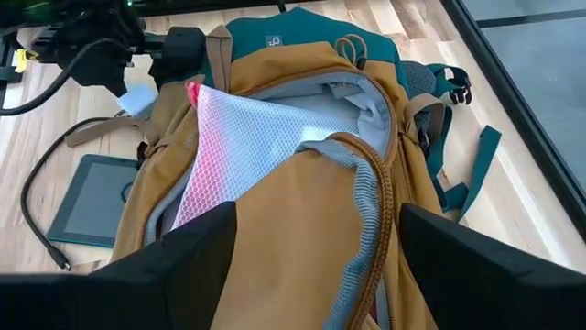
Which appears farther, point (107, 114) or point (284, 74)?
point (107, 114)

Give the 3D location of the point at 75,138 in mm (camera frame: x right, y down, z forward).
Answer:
(-287, -34, 391)

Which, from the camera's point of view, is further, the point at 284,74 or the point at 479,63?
the point at 479,63

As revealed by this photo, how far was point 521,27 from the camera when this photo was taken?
6.972ft

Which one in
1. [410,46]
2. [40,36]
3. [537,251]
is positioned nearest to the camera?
[40,36]

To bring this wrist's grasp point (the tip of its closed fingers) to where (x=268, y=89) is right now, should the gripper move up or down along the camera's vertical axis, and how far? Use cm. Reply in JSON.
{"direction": "up", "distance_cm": 8.8}

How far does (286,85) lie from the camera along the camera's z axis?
0.904 feet

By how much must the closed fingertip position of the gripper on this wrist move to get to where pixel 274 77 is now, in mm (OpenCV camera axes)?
(-27, -99, 166)

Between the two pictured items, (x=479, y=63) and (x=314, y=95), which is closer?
(x=314, y=95)

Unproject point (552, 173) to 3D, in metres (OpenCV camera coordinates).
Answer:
(0.360, 0.013, 0.408)

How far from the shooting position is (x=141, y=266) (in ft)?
0.199

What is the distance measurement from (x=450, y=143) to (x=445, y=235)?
40.1 cm

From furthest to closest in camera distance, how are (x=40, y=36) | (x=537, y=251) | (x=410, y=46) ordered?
1. (x=410, y=46)
2. (x=537, y=251)
3. (x=40, y=36)

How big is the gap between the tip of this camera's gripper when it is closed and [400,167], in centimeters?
19.2

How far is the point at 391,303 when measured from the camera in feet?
0.794

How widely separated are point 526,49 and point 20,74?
8.755 ft

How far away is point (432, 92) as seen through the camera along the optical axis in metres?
0.345

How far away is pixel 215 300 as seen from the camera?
0.282 ft

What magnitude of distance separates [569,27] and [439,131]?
2797mm

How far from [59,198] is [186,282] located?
0.396 meters

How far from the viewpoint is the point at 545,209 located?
396 millimetres

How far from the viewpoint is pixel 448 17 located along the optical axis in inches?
21.12

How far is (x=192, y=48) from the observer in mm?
304

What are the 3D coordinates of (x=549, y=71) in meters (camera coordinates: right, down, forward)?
(1.720, -0.622, 1.969)

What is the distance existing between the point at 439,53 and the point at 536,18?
244.6 centimetres

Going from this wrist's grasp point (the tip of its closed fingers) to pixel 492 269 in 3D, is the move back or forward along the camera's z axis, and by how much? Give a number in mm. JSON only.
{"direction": "back", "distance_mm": 45}

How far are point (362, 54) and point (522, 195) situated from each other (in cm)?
30.8
